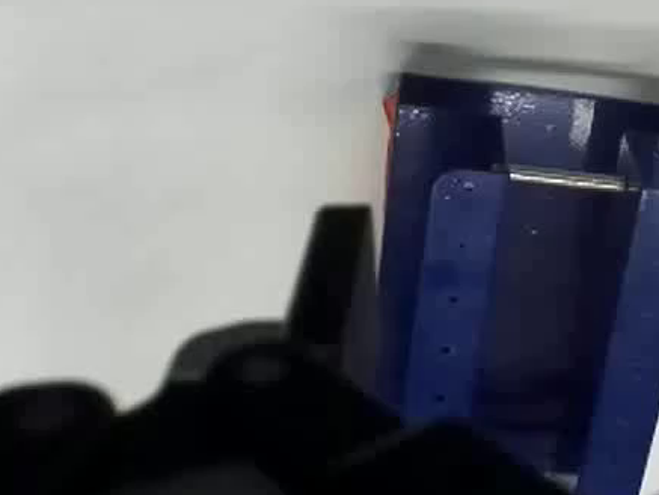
Range to the point at (47,305)? From the viewpoint of this photo, the point at (47,305) is 52.8 cm away.
Range to the point at (226,127)? The camera sees the point at (226,127) at a depth of 47.8 cm.
The point at (79,349) and the point at (487,49): which of them is farther from the lens? For the point at (79,349) versus the point at (487,49), the deeper object is the point at (79,349).
What is the distance between the camera and the point at (543,328)? The distance from the camera to the point at (543,328) is 48.2 cm.
Distance, the point at (79,349) to the point at (337,53)? Straight-line distance, the point at (79,349) to the point at (337,53): 18.7 cm.
How far from the camera would you say the point at (14,53) is? The estimated depth of the point at (14,53) from the camera is 47.9 cm.
I want to know how far the point at (14,53) is from the point at (487,49). As the crow flies, the point at (14,53) to the point at (487,49) is 19.3 cm.
Let me check the distance from the point at (226,127) to the point at (47,305). Measured point to point, the point at (226,127) and the point at (47,305) are 12.3 cm apart.
